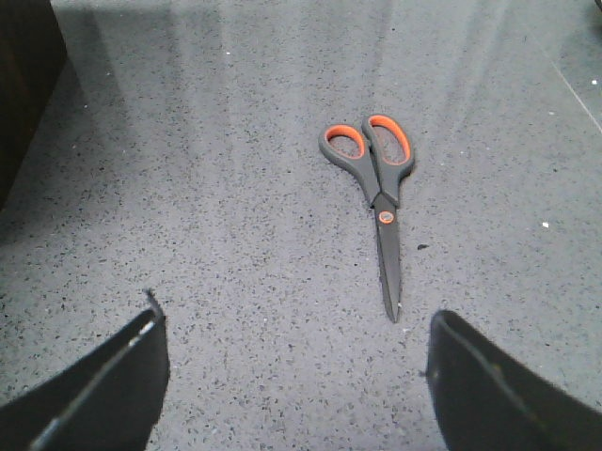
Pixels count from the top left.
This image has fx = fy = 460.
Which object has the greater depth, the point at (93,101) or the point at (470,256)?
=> the point at (93,101)
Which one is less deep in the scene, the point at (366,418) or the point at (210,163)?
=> the point at (366,418)
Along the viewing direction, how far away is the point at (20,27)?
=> 0.37 m
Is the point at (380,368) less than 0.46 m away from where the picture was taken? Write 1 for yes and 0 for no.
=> 1
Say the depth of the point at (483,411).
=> 0.09 m
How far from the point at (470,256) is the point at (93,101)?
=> 0.35 m
